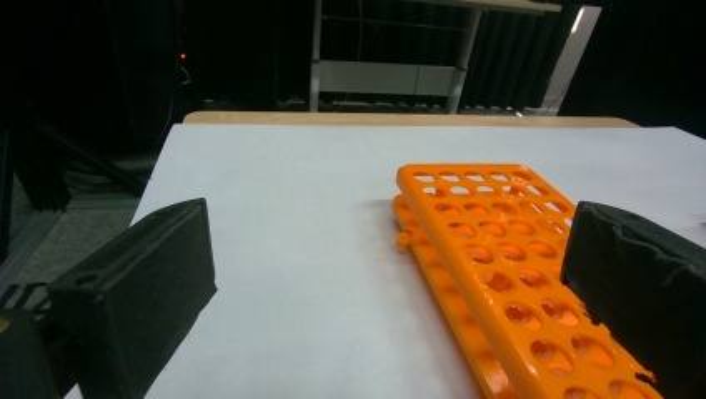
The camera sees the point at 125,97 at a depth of 1259 mm.
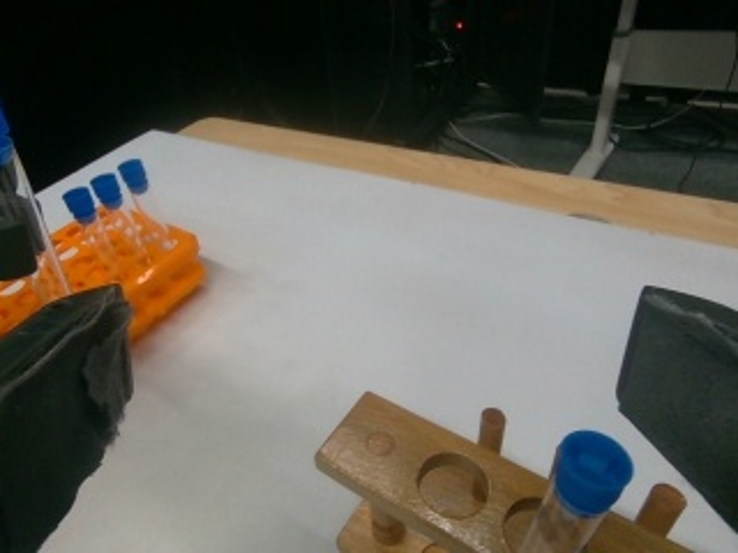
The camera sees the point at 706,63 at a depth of 1436 mm.
